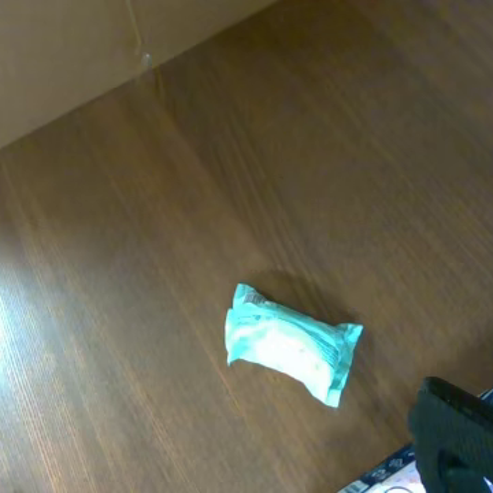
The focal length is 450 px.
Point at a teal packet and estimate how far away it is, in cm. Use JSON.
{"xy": [280, 340], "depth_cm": 39.0}
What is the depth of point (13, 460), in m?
0.416
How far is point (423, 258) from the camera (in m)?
0.439
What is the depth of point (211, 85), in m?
0.537
